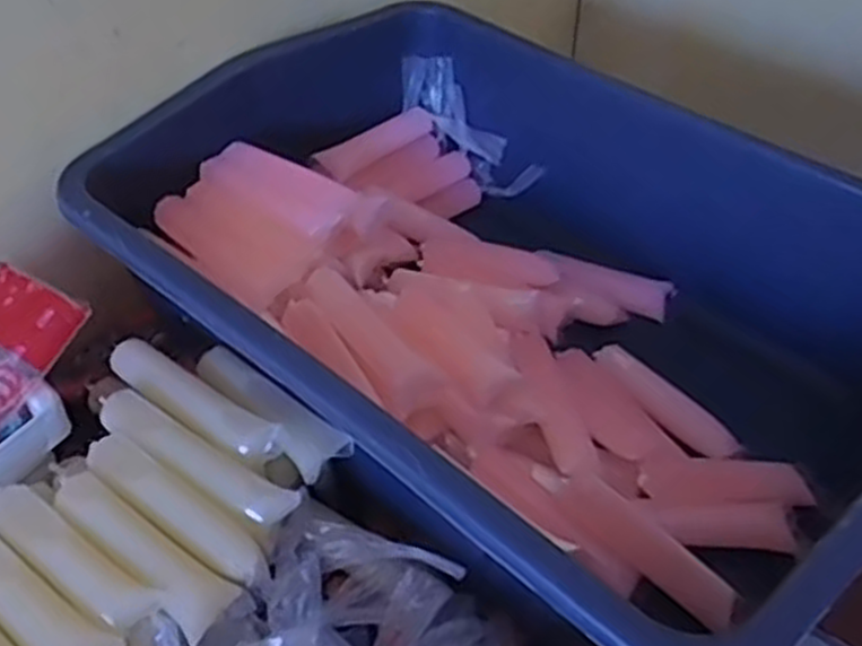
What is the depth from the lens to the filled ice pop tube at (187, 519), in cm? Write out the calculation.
Edge pixels: (96, 442), (260, 576)
Physical size across the line of sight ≈ 11.0 cm
Apparent size = √((260 − 96)² + (576 − 442)²) = 212 px
Focal length ≈ 890 px
Depth = focal length × physical size ÷ apparent size = 890 × 11.0 ÷ 212 = 46.2 cm
